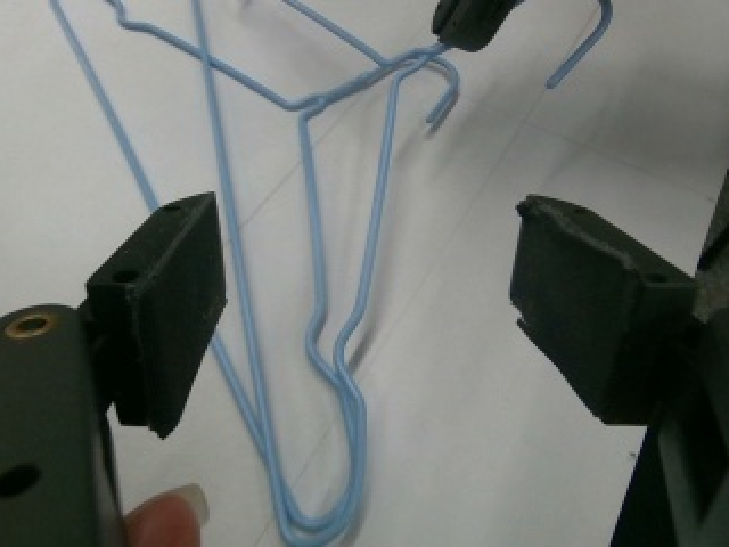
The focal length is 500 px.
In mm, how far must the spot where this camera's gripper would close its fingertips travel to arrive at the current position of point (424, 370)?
120

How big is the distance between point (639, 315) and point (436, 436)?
138mm

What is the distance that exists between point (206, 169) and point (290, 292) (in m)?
0.091

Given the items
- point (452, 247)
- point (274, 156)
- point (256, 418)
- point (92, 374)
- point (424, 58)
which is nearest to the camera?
point (92, 374)

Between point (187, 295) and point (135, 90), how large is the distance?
10.28 inches

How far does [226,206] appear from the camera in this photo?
9.99 inches

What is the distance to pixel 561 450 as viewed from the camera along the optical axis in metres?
0.202

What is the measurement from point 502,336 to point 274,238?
0.118 metres

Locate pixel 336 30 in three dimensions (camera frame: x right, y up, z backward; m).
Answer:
(-0.020, 0.163, -0.332)

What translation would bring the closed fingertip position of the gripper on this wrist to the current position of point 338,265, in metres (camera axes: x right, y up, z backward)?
(-0.011, -0.001, -0.132)

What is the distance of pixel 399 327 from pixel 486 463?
6.6cm

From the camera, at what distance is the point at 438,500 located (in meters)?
0.189

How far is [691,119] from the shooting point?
30.1 cm

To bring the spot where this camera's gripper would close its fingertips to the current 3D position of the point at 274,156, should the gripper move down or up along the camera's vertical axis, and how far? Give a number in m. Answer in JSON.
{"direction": "up", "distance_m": 0.061}

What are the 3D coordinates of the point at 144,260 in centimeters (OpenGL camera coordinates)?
(-3.6, 0.2, -7.9)

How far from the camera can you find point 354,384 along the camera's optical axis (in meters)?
0.210

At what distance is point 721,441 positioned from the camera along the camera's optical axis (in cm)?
6.6

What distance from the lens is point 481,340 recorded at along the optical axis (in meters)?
0.224

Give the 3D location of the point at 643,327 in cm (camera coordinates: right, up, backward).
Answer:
(4.3, -0.8, -7.8)

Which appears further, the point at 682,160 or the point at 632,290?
the point at 682,160

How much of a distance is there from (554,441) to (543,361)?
34 millimetres

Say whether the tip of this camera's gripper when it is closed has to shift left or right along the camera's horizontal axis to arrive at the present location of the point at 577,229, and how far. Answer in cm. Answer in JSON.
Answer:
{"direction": "right", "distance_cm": 4.1}

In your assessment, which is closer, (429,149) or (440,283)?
(440,283)

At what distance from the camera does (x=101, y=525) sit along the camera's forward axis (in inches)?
1.78

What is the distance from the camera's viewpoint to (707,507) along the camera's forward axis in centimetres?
6.4

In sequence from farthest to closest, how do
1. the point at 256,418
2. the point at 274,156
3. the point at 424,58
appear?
the point at 424,58 → the point at 274,156 → the point at 256,418

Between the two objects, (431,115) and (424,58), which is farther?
(424,58)
